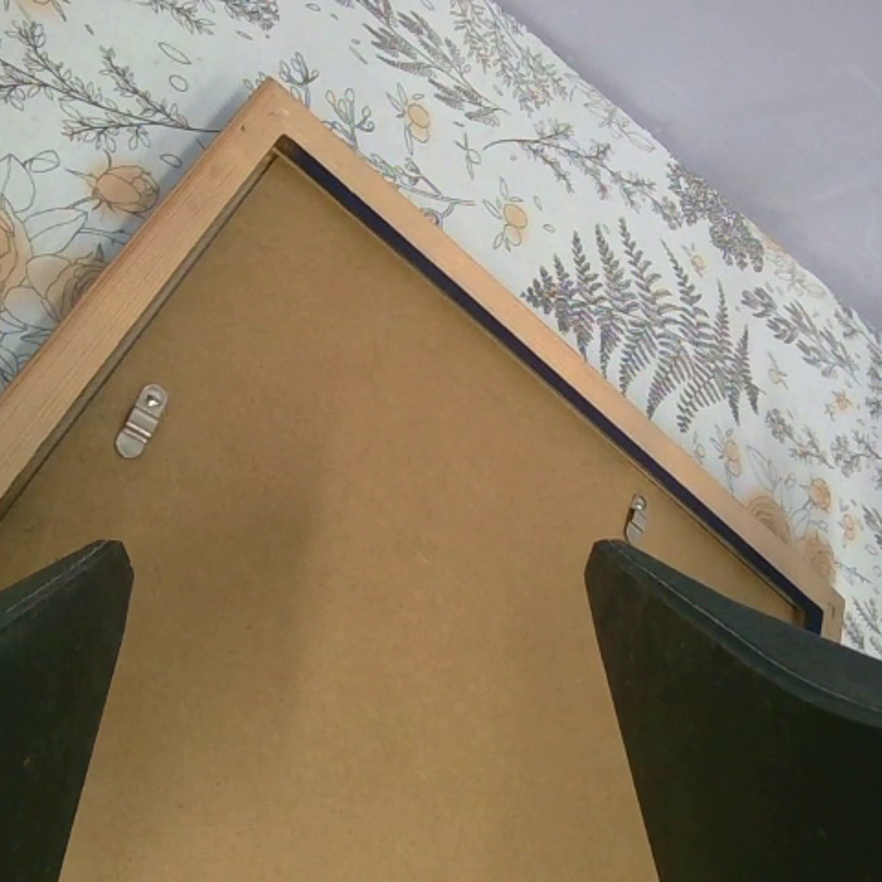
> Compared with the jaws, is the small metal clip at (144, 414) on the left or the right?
left
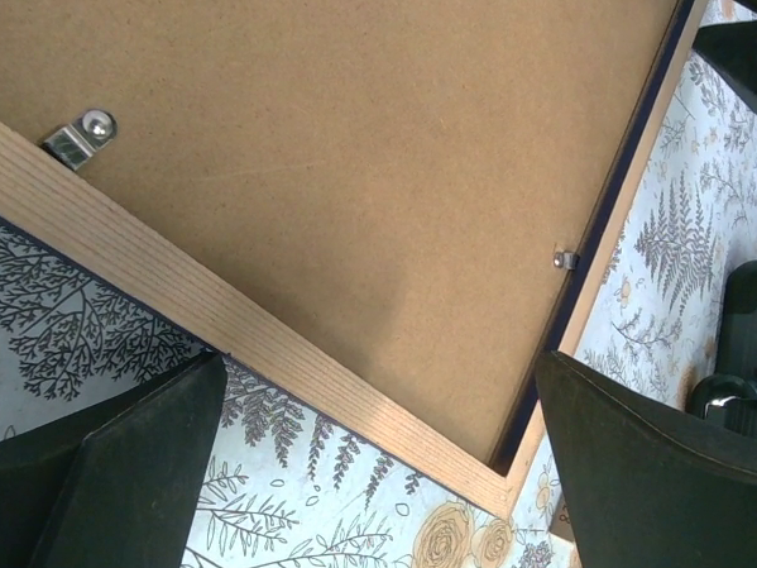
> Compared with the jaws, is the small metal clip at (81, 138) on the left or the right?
left
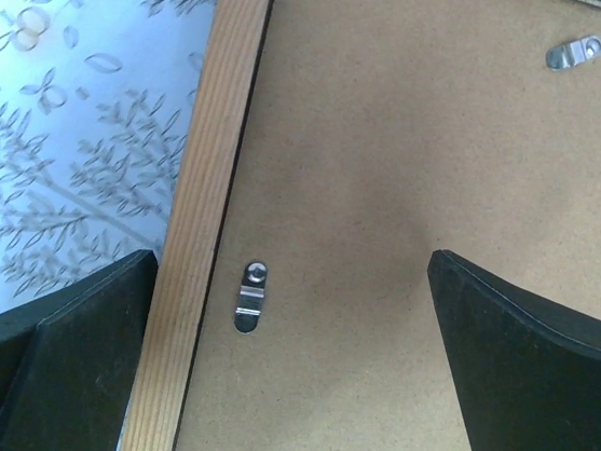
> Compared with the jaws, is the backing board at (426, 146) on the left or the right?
right
